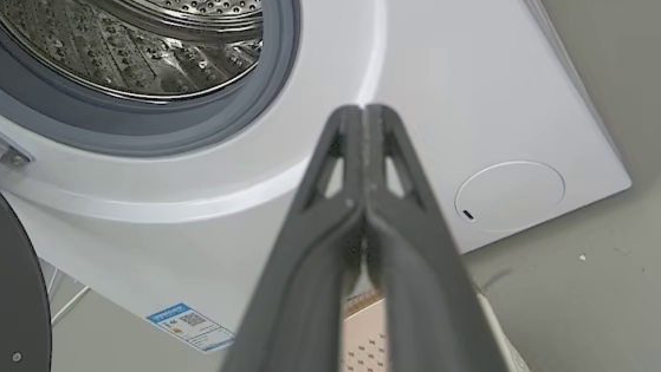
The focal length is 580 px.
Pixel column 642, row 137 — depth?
Around 66.1 cm.
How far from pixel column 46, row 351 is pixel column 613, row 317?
Looks like 54.9 cm.
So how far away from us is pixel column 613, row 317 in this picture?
Roughly 58.0 cm from the viewpoint.
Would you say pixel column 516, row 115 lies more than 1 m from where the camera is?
No
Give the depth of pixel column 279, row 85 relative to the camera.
53.4 cm from the camera.
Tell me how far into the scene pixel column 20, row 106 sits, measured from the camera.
About 57.2 cm from the camera.
